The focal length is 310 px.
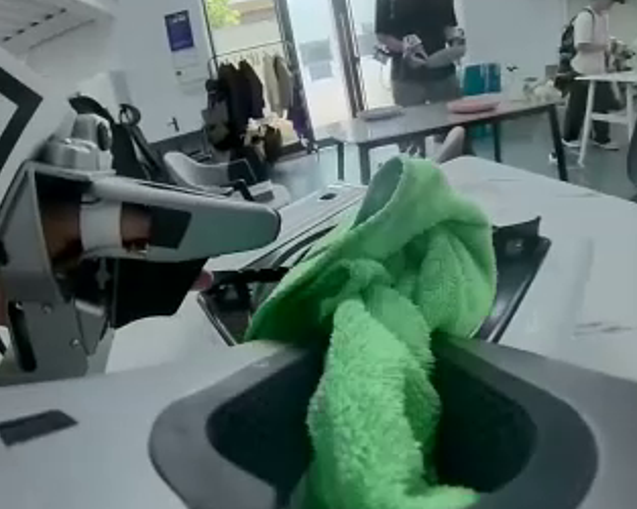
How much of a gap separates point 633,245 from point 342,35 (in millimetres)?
4169

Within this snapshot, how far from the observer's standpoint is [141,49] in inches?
116.23

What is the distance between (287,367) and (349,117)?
167.92 inches

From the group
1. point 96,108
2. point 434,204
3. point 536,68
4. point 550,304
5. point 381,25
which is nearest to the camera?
point 434,204

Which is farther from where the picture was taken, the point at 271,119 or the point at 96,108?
the point at 271,119

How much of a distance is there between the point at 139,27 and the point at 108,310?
13.866ft

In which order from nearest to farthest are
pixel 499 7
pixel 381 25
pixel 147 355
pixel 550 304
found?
pixel 550 304
pixel 147 355
pixel 381 25
pixel 499 7

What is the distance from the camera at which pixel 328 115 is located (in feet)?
12.636

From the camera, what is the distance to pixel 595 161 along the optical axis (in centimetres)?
183.1

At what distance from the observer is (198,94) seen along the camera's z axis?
330.6cm

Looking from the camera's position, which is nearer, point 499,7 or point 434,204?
point 434,204

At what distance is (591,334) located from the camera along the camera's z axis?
20.6cm

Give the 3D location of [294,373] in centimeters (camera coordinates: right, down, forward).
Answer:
(-0.7, 3.3, 8.8)

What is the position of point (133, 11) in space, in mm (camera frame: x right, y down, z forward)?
(-2348, -2652, 2712)

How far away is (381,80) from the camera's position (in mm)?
3650

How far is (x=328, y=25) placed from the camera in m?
3.272

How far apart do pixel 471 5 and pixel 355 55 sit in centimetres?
185.3

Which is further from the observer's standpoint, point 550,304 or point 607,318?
point 607,318

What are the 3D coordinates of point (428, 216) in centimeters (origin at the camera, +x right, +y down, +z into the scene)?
(3.3, -1.1, 9.0)

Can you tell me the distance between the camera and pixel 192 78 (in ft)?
10.529

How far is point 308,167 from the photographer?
3.462 m

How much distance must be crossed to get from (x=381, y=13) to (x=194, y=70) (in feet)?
8.700

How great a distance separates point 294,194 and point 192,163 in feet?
4.596
